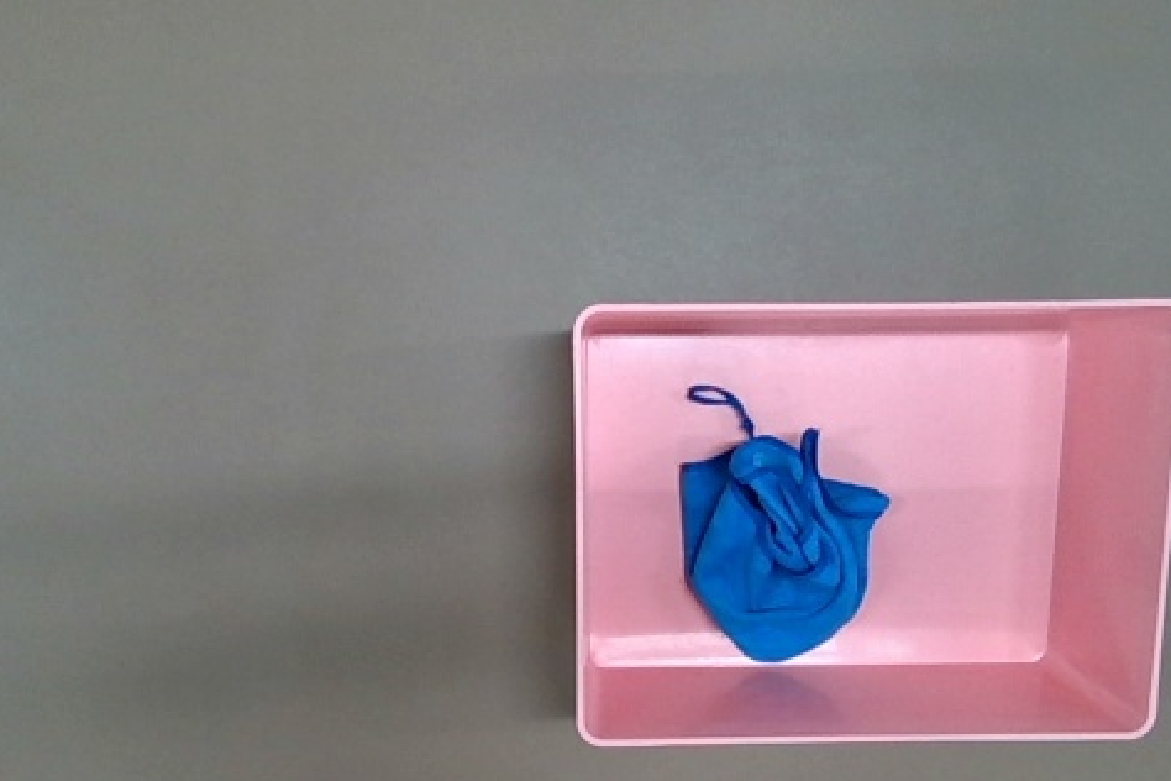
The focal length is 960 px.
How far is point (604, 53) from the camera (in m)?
0.559
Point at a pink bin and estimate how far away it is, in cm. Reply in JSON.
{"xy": [1016, 426], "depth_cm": 59.1}
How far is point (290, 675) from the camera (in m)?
0.626
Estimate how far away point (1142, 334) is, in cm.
51.7
